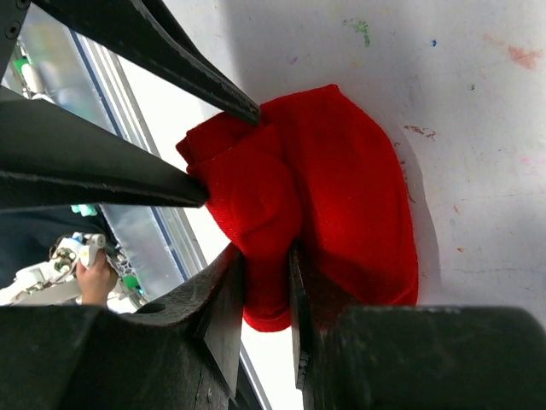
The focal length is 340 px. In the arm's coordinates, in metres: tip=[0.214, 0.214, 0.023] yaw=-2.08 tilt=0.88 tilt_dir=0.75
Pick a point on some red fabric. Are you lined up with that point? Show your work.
Red fabric: pixel (313, 174)
Spot straight below the gripper: (293, 229)
Gap right in the image: about 0.020 m
Gap up in the image: about 0.043 m
Image right, in the arm's axes = (cos(yaw), sin(yaw)) = (cos(-2.08), sin(-2.08)) = (-0.487, -0.873)
Image up, in the arm's axes = (-sin(yaw), cos(yaw)) = (0.873, -0.487)
Move = gap right * image right + gap up * image up = 0.020 * (-0.487, -0.873) + 0.043 * (0.873, -0.487) = (0.028, -0.038) m
Target = tip + move = (0.214, 0.214) + (0.028, -0.038) = (0.242, 0.176) m
Length of the move = sqrt(0.028^2 + (-0.038)^2) = 0.047 m
Lined up (within 0.02 m)? 0.047 >= 0.02, so no
